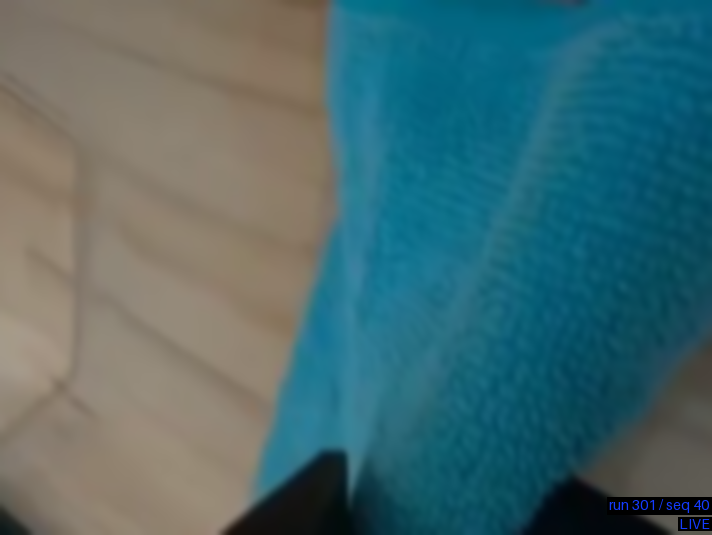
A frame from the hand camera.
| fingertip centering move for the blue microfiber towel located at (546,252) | right 1.0 centimetres and up 4.0 centimetres |
